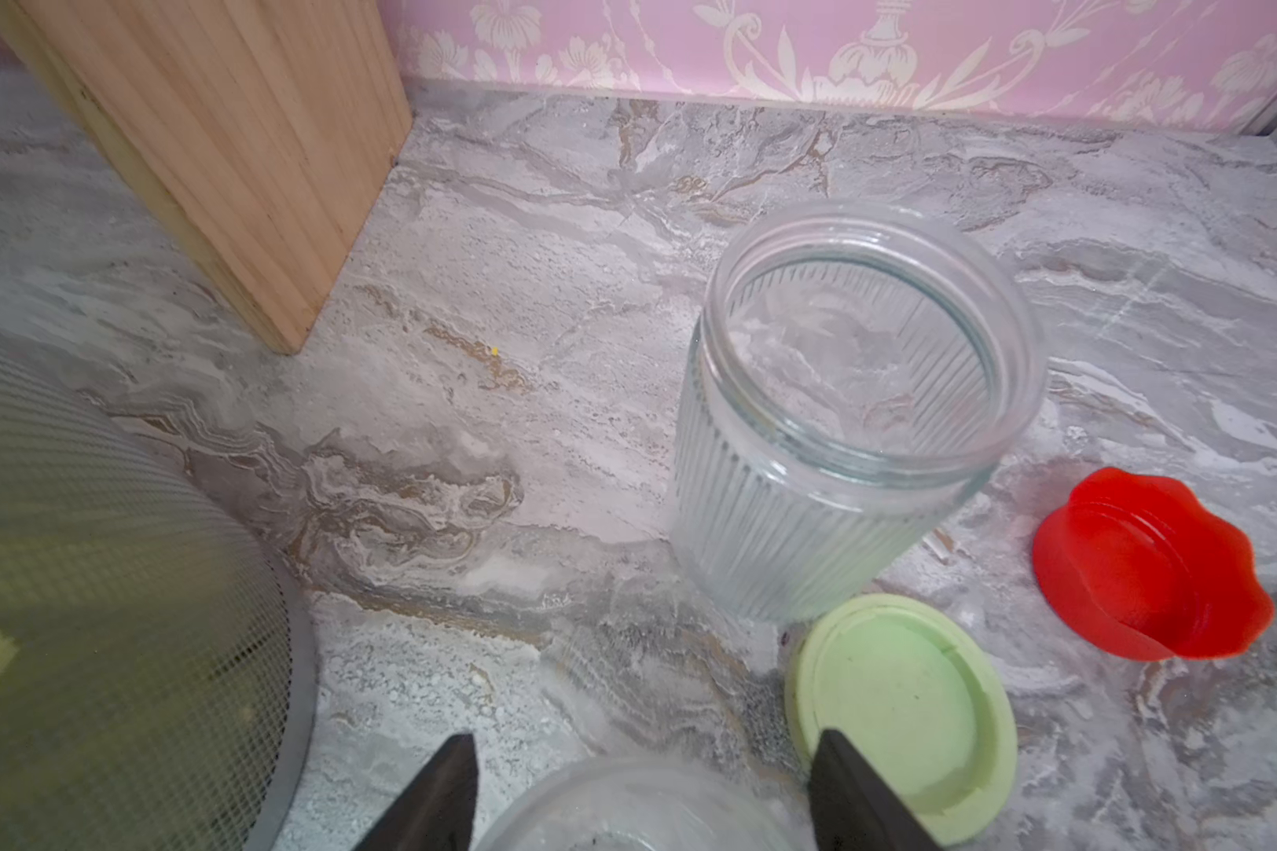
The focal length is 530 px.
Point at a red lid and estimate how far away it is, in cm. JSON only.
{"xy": [1142, 564], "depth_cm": 23.0}
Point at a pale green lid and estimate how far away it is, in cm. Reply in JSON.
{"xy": [890, 676], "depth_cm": 20.6}
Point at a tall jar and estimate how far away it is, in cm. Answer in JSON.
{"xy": [812, 414], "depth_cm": 11.4}
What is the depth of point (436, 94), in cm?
38.8
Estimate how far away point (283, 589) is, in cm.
20.7
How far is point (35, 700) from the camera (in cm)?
10.1
